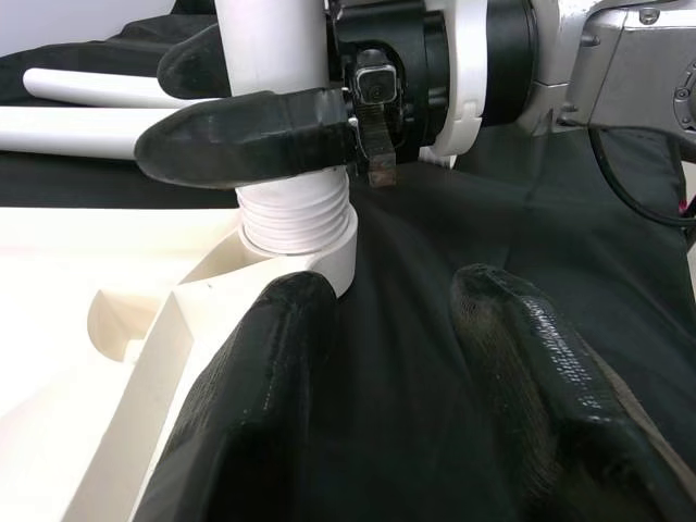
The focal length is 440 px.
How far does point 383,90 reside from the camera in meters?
0.126

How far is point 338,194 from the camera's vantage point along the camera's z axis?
0.564 feet

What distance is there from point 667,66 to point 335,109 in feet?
0.350

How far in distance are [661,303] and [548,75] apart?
0.457 feet

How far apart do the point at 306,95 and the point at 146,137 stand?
49 mm

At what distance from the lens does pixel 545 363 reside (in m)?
0.062

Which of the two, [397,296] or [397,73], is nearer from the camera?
[397,73]

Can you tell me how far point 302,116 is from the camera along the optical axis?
122mm

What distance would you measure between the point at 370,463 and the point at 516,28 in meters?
0.151

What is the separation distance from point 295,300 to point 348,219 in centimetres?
11.4

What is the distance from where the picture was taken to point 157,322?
0.155 m

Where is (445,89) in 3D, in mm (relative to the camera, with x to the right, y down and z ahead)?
(28, -52, 137)

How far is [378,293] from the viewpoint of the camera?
0.216 metres

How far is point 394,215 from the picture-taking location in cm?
25.6

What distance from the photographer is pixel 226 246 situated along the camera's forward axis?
186mm

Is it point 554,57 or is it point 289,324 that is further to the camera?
point 554,57

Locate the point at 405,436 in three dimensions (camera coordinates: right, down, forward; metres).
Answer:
(0.019, 0.066, 0.161)

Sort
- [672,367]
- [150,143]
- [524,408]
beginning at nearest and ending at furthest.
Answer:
1. [524,408]
2. [150,143]
3. [672,367]

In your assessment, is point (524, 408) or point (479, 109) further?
point (479, 109)

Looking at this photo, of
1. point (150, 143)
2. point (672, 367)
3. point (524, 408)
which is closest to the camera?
point (524, 408)

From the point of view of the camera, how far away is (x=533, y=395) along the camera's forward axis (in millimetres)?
62

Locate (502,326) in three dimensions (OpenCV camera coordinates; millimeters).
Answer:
(24, 11, 70)

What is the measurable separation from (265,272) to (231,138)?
0.066 m
